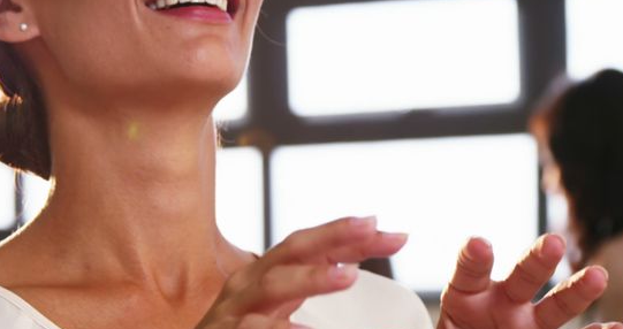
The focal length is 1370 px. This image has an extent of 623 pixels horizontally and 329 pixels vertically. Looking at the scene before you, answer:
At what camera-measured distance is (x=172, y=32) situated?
108 centimetres

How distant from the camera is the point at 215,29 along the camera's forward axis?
1.09 metres

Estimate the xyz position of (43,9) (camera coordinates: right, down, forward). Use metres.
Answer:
(-0.22, -0.13, 1.16)

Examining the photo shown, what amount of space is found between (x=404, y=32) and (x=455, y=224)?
2.10ft

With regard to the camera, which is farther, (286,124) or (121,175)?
(286,124)

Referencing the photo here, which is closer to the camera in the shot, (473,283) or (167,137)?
(473,283)

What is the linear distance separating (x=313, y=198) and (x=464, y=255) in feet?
11.8

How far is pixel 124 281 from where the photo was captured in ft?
3.79

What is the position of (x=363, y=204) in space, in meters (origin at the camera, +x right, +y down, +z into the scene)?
(0.17, 0.13, 4.43)

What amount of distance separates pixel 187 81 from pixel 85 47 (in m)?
0.09

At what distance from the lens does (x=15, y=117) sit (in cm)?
132

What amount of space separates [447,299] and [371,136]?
11.4ft

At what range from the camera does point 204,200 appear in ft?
3.88

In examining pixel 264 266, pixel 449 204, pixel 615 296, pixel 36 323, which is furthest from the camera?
pixel 449 204

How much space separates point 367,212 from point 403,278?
35 cm

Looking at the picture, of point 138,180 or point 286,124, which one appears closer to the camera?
point 138,180

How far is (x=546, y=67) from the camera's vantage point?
4273mm

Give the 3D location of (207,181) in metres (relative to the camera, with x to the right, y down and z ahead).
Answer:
(-0.09, 0.01, 1.19)

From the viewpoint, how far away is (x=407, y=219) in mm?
4378

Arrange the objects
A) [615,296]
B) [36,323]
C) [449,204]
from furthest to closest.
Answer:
[449,204] > [615,296] > [36,323]

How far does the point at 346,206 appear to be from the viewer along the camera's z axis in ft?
14.6

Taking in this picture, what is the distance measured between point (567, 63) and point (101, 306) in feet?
10.9

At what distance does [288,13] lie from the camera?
4.49 meters
